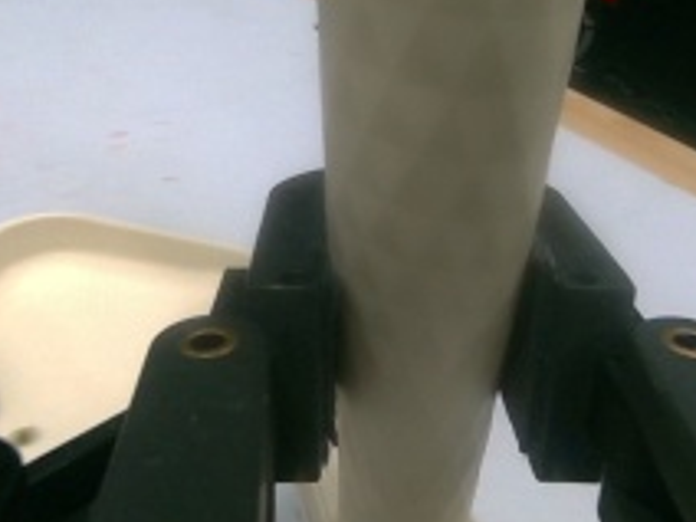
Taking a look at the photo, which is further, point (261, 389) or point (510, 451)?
point (510, 451)

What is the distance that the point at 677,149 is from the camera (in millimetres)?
480

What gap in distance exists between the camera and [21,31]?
1.393ft

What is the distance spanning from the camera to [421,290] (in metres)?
0.08

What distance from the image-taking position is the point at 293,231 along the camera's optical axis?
0.298 feet

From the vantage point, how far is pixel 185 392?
6.7 cm

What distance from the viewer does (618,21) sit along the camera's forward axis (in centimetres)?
186.8

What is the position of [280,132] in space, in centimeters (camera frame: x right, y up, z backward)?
(-3.6, 7.0, -38.2)

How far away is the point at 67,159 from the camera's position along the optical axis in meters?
0.34

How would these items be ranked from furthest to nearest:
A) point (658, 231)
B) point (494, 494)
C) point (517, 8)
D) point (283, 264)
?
point (658, 231)
point (494, 494)
point (283, 264)
point (517, 8)

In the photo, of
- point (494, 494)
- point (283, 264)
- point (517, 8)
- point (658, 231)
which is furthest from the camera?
point (658, 231)

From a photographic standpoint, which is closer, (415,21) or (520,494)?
(415,21)

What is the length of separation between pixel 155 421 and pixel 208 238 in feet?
0.82

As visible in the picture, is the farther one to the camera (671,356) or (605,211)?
(605,211)

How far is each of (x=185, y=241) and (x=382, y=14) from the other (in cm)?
22.6

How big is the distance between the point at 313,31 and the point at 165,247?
26.6 cm

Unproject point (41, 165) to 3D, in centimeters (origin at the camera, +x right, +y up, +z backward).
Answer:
(-14.2, 4.4, -32.7)

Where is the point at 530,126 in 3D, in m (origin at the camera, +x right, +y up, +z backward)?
(0.018, 0.013, -0.069)

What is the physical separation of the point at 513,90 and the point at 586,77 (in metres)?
2.03

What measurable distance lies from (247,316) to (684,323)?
47 mm

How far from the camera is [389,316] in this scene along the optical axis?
0.08m

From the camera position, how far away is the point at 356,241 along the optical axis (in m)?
0.08

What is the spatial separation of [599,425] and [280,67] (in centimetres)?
39.1
